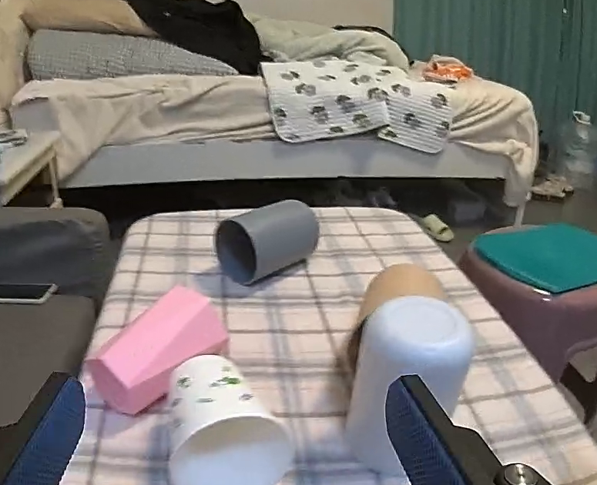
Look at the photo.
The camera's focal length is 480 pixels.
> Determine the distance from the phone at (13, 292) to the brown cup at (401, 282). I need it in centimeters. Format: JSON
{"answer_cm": 74.8}
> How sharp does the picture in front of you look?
Slightly soft and grainy
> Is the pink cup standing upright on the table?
No, the pink cup is lying on its side.
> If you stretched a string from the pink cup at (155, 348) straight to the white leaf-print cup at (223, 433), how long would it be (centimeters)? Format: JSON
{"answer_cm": 9.9}
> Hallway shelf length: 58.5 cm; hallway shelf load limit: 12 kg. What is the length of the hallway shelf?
The hallway shelf is 58.5 cm long.
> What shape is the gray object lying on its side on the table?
It is a hollow cylinder.
